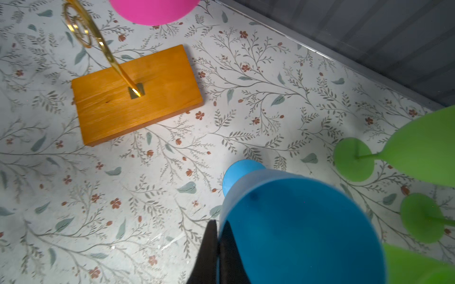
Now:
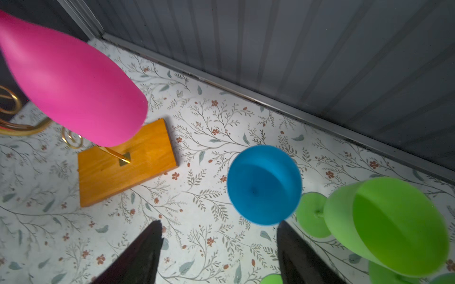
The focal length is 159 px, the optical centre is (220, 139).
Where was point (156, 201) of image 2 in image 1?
[178, 142]
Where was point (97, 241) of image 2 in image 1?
[109, 185]
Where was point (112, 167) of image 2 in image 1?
[121, 99]
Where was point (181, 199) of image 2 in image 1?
[208, 141]
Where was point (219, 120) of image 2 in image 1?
[249, 55]
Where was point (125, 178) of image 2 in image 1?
[140, 112]
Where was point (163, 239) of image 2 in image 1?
[190, 182]
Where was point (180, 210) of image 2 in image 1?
[208, 152]
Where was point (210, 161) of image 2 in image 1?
[240, 101]
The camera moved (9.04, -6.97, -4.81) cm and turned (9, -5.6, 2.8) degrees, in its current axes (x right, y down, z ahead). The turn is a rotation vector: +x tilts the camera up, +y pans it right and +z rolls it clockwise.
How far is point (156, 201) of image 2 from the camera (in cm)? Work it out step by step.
In image 1: (178, 142)
Lens distortion: small
Without the rotation = (178, 142) rotated by (-9, 5.6, -2.8) degrees = (195, 169)
Parallax in x = 195 - 156 = 39 px
Pixels from centre = 195 - 220 = -25 px
Depth = (focal length * move right - pixels from centre * move ahead) / parallax = (159 * 9.04 - (-25) * (-4.81)) / 39 = (1437.36 - 120.25) / 39 = 1317.11 / 39 = 33.8 cm
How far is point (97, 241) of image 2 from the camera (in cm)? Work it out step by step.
In image 1: (109, 185)
Lens distortion: small, but non-square pixels can throw off triangulation
Depth: about 32.2 cm
